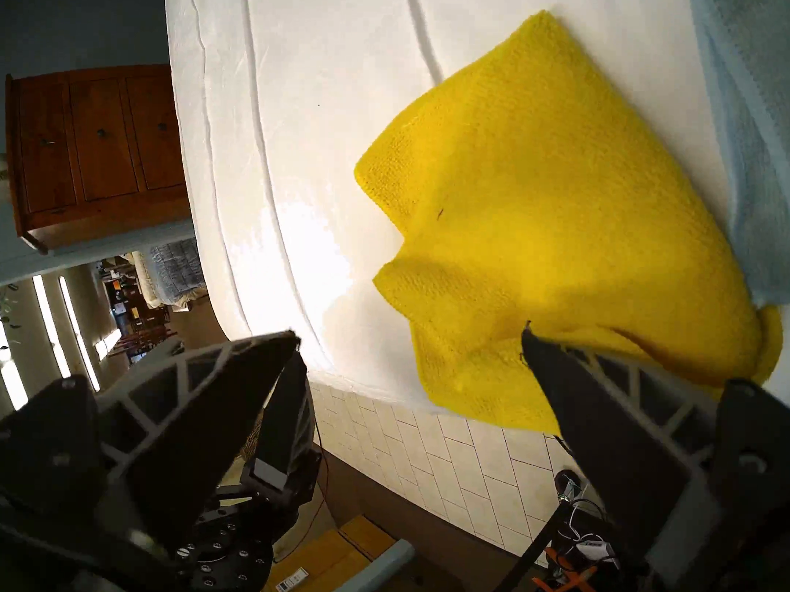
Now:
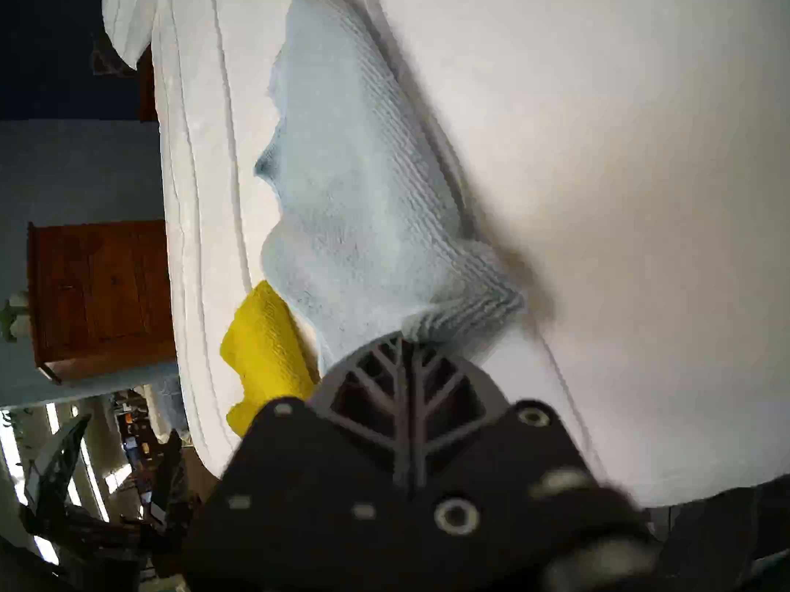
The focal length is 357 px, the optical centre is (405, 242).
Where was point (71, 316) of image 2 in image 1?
[55, 175]
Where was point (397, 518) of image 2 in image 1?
on the gripper
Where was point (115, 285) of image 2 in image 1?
[103, 138]
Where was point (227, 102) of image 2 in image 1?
out of view
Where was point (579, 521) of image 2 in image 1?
on the gripper
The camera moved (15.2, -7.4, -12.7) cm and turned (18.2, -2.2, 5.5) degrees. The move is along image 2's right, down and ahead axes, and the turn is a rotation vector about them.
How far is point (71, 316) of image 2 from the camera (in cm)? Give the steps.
Match in image 1: (55, 175)
Lens distortion: too large to triangulate
Depth by eye ≈ 124.0 cm
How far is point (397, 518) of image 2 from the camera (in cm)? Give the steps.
Match in image 1: it moves with the camera, so can't triangulate
Depth by eye ≈ 4.8 cm
